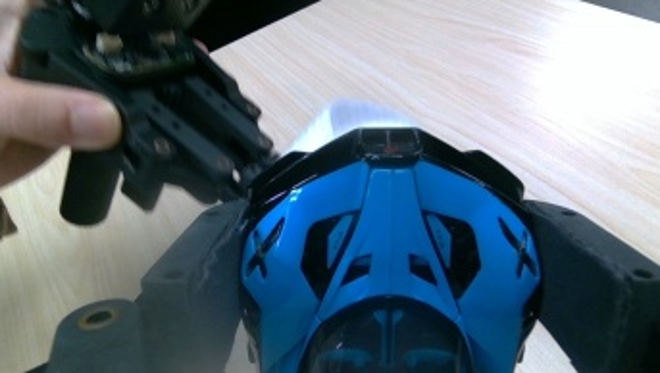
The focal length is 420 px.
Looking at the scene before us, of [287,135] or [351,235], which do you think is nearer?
[351,235]

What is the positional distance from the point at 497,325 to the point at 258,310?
44mm

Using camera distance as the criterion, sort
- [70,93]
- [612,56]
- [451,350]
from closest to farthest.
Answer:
1. [451,350]
2. [70,93]
3. [612,56]

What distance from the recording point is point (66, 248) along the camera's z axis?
33.3 cm

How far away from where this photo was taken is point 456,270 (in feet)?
0.244

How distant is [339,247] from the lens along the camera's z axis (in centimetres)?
7.4

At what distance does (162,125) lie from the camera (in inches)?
6.23

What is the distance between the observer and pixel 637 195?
0.258 metres

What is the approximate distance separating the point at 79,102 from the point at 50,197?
0.292m

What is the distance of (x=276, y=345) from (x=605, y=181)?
276 millimetres

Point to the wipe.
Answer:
(335, 120)

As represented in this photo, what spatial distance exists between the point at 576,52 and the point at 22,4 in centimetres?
40.0

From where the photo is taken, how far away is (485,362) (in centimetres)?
7.4

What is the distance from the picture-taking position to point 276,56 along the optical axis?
475mm

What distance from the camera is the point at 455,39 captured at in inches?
16.76

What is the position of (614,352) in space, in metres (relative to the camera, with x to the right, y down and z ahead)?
(0.046, 0.027, 0.064)

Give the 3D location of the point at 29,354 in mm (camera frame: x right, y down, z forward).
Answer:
(-194, 109, 273)

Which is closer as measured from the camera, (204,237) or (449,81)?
(204,237)
